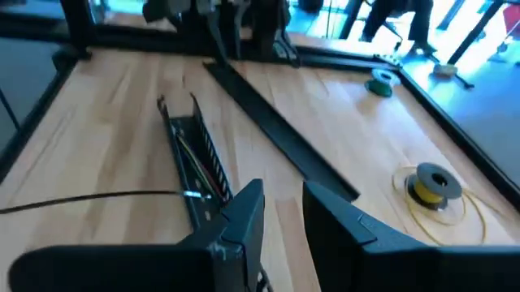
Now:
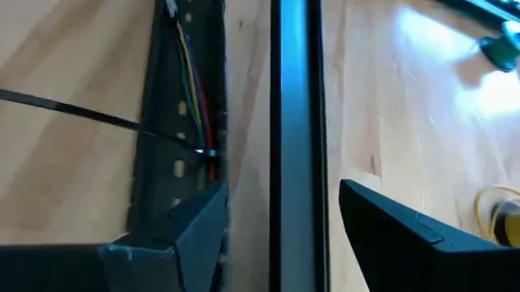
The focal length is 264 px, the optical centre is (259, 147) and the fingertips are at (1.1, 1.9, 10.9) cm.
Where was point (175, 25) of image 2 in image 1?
[178, 139]
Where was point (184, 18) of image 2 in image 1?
[182, 132]
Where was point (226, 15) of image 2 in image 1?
[204, 122]
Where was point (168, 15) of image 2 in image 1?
[174, 136]
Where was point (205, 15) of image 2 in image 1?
[189, 129]
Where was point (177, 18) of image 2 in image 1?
[177, 135]
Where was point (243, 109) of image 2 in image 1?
[232, 170]
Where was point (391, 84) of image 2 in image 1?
[315, 128]
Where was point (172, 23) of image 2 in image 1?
[177, 139]
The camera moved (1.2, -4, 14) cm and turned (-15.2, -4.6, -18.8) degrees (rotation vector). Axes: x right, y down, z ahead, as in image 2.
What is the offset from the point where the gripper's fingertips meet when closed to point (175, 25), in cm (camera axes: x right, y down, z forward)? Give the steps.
Match in image 1: (178, 139)
Lens distortion: small
Without the rotation = (178, 139) rotated by (15.2, 4.6, 18.8) degrees = (215, 45)
Disparity in x = 215 - 175 = 40 px
Pixels from centre = 215 - 259 = -44 px
Depth = (focal length * move right - pixels from centre * move ahead) / disparity = (264 * 1.2 - (-44) * 14) / 40 = (316.8 - (-616)) / 40 = 932.8 / 40 = 23.3 cm
Right of the camera = (x - centre x) * depth / focal length = (175 - 259) * 23.3 / 264 = -7.4 cm
Down from the camera = (y - centre y) * depth / focal length = (25 - 147) * 23.3 / 264 = -10.8 cm
From the fingertips = (right, down, depth) - fingertips = (-7.4, -10.8, 23.3) - (1.1, 1.9, 10.9) = (-8.5, -12.7, 12.4) cm
Between the fingers? no
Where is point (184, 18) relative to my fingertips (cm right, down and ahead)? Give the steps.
Match in image 1: (182, 132)
Lens distortion: small
Without the rotation = (182, 132) rotated by (15.2, 4.6, 18.8) degrees = (221, 39)
Disparity in x = 221 - 184 = 37 px
Pixels from centre = 221 - 259 = -38 px
Depth = (focal length * move right - pixels from centre * move ahead) / disparity = (264 * 1.2 - (-38) * 14) / 37 = (316.8 - (-532)) / 37 = 848.8 / 37 = 22.9 cm
Right of the camera = (x - centre x) * depth / focal length = (184 - 259) * 22.9 / 264 = -6.5 cm
Down from the camera = (y - centre y) * depth / focal length = (18 - 147) * 22.9 / 264 = -11.2 cm
From the fingertips = (right, down, depth) - fingertips = (-6.5, -11.2, 22.9) - (1.1, 1.9, 10.9) = (-7.6, -13.1, 12.0) cm
Between the fingers? no
